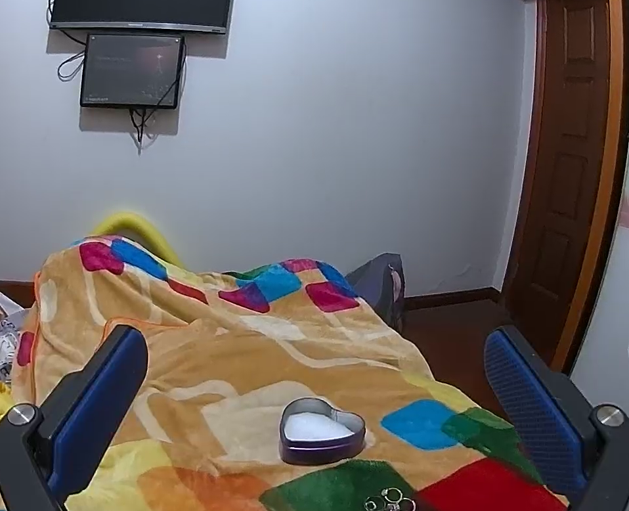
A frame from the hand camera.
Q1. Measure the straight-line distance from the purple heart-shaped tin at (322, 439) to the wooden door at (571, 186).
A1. Around 1.96 m

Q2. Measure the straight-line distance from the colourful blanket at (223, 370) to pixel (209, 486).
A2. Around 0.21 m

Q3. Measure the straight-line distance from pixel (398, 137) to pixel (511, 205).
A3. Around 0.91 m

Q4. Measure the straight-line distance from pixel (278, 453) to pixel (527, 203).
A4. Around 2.15 m

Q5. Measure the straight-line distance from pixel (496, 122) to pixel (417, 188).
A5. Around 0.64 m

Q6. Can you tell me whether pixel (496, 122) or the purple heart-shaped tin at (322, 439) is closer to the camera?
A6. The purple heart-shaped tin at (322, 439)

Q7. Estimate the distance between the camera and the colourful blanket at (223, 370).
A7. Around 0.54 m

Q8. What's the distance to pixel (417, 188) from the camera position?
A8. Around 1.96 m

